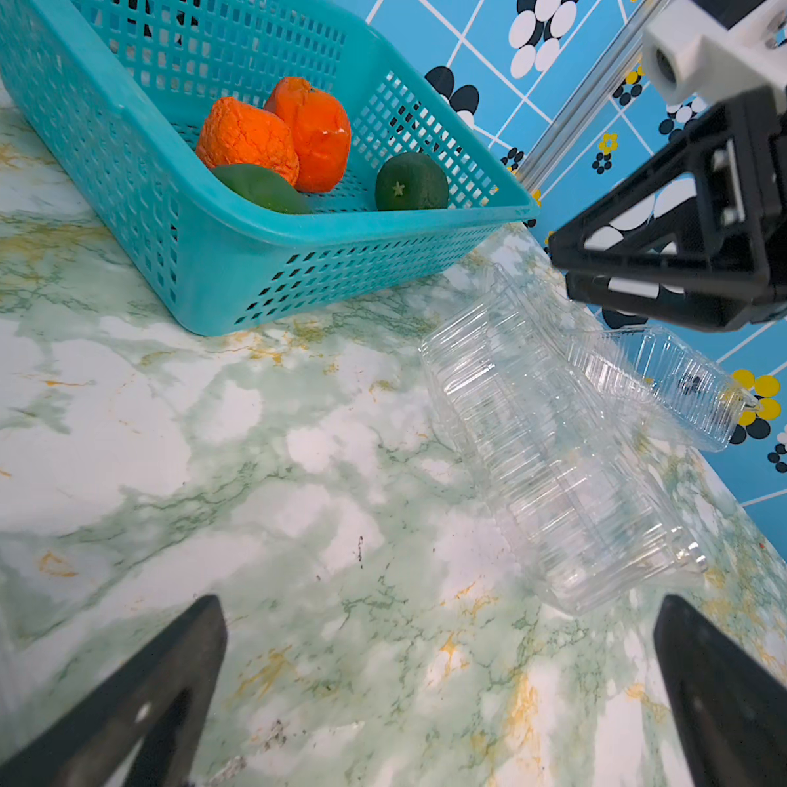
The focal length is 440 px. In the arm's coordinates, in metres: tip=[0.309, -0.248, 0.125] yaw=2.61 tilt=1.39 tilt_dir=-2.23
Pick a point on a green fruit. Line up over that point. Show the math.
Green fruit: at (412, 184)
Where the gripper would land: (246, 741)
Offset right in the picture ≈ 0.007 m
Offset up in the picture ≈ 0.374 m
Picture right, in the arm's axes = (cos(yaw), sin(yaw)) = (cos(2.61), sin(2.61)) = (-0.862, 0.507)
Picture up, in the arm's axes = (-sin(yaw), cos(yaw)) = (-0.507, -0.862)
Move = offset right * picture right + offset up * picture up = 0.007 * (-0.862, 0.507) + 0.374 * (-0.507, -0.862) = (-0.196, -0.319) m
New position = tip + move = (0.309, -0.248) + (-0.196, -0.319) = (0.113, -0.567) m
Distance to move = sqrt((-0.196)^2 + (-0.319)^2) = 0.374 m
Already lined up (within 0.02 m)? 0.374 >= 0.02, so no
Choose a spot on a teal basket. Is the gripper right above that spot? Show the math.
Teal basket: at (119, 72)
Where the gripper would land: (246, 741)
Offset right in the picture ≈ -0.136 m
Offset up in the picture ≈ 0.147 m
Picture right, in the arm's axes = (cos(yaw), sin(yaw)) = (cos(2.61), sin(2.61)) = (-0.862, 0.507)
Picture up, in the arm's axes = (-sin(yaw), cos(yaw)) = (-0.507, -0.862)
Move = offset right * picture right + offset up * picture up = -0.136 * (-0.862, 0.507) + 0.147 * (-0.507, -0.862) = (0.043, -0.196) m
New position = tip + move = (0.309, -0.248) + (0.043, -0.196) = (0.352, -0.444) m
Distance to move = sqrt(0.043^2 + (-0.196)^2) = 0.201 m
Lined up (within 0.02 m)? 0.201 >= 0.02, so no
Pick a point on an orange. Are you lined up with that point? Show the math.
Orange: at (307, 107)
Where the gripper would land: (246, 741)
Offset right in the picture ≈ -0.095 m, ignoring height (the point only appears right of the landing spot because of the viewpoint)
Offset up in the picture ≈ 0.348 m
Picture right, in the arm's axes = (cos(yaw), sin(yaw)) = (cos(2.61), sin(2.61)) = (-0.862, 0.507)
Picture up, in the arm's axes = (-sin(yaw), cos(yaw)) = (-0.507, -0.862)
Move = offset right * picture right + offset up * picture up = -0.095 * (-0.862, 0.507) + 0.348 * (-0.507, -0.862) = (-0.095, -0.348) m
New position = tip + move = (0.309, -0.248) + (-0.095, -0.348) = (0.214, -0.596) m
Distance to move = sqrt((-0.095)^2 + (-0.348)^2) = 0.361 m
Lined up (within 0.02 m)? 0.361 >= 0.02, so no
